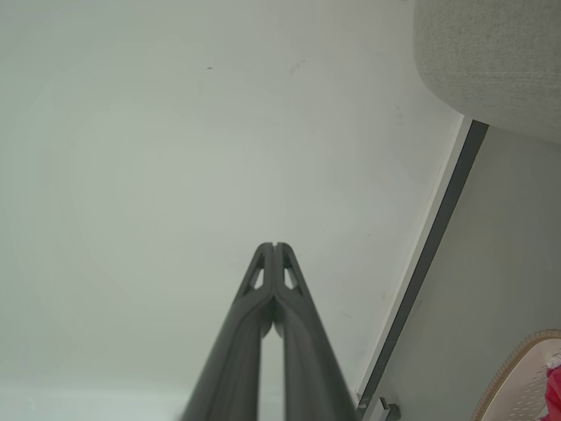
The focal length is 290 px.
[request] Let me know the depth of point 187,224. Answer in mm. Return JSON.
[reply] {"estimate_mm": 681}
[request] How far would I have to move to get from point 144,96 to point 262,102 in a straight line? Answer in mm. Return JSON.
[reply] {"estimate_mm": 227}
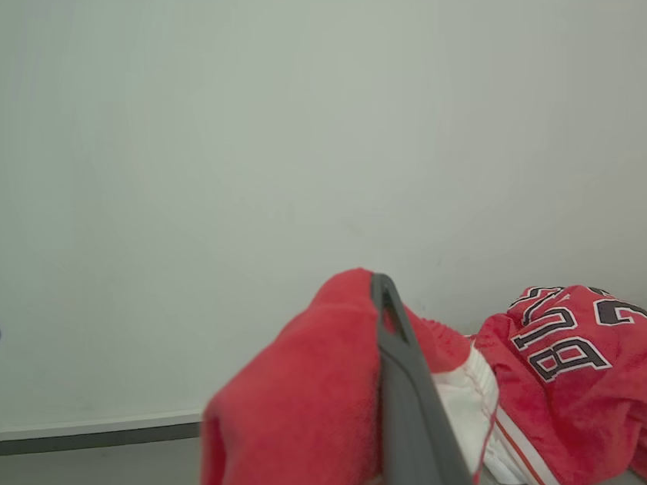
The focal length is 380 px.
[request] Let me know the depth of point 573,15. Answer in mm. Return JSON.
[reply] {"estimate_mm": 569}
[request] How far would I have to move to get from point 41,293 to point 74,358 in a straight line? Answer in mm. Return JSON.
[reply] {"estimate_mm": 139}
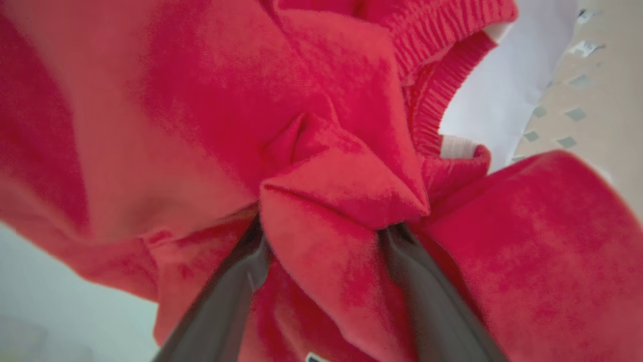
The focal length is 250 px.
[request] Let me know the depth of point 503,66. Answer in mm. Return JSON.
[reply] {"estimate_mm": 222}
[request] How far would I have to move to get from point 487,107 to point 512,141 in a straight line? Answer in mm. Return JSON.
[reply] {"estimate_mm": 66}
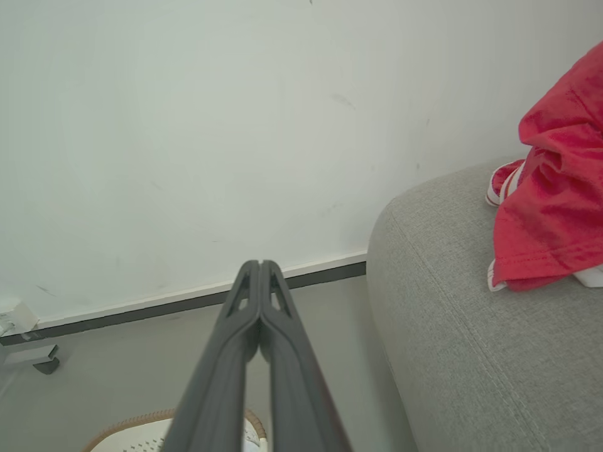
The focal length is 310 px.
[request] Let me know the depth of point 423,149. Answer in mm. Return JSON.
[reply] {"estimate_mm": 658}
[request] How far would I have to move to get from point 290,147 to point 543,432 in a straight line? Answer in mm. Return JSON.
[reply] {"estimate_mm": 563}
